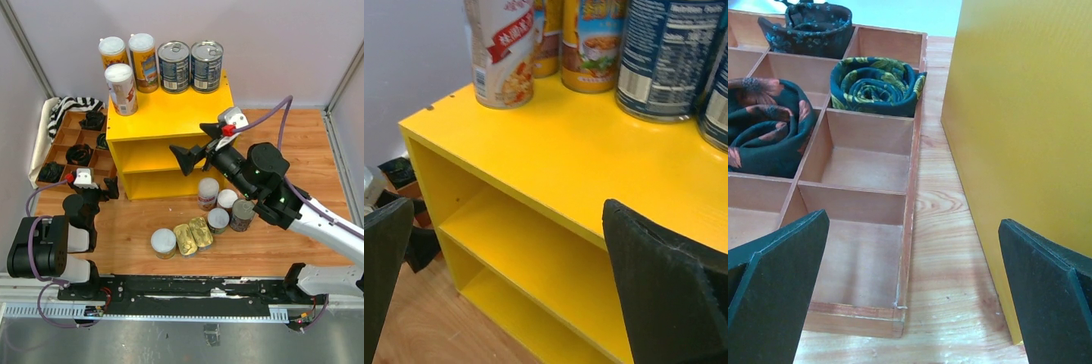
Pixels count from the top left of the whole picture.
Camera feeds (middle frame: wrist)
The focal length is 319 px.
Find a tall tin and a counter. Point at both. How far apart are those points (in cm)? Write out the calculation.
Tall tin: pixel (500, 41), depth ≈ 28.3 cm
Counter: pixel (572, 159), depth ≈ 26.9 cm
Gap in the image plane ≈ 12.3 cm
Depth gap = 28.3 − 26.9 = 1.4 cm
Distance = √(gap in the image plane² + depth gap²) = √(12.3² + 1.4²) = 12.4 cm
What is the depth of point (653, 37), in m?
0.259
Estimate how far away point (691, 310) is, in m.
0.073
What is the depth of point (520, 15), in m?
0.277
